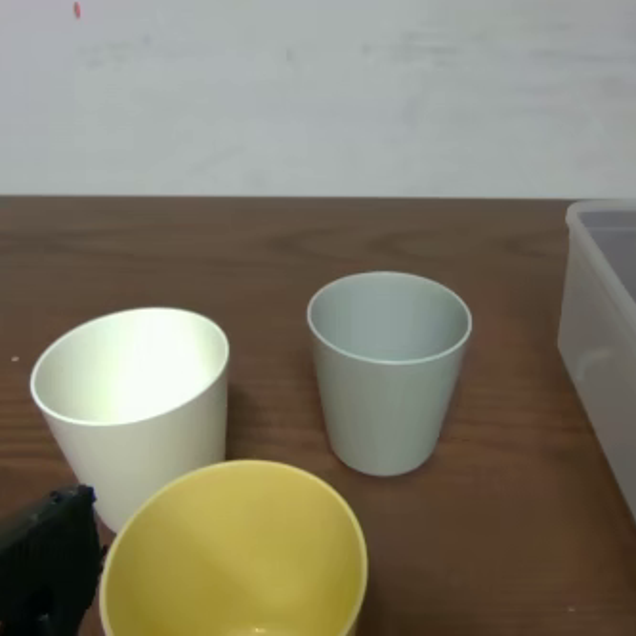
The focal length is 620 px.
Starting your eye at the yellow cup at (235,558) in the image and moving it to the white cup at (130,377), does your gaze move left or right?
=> Left
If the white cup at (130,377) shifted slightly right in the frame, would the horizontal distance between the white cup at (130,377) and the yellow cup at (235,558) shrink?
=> Yes
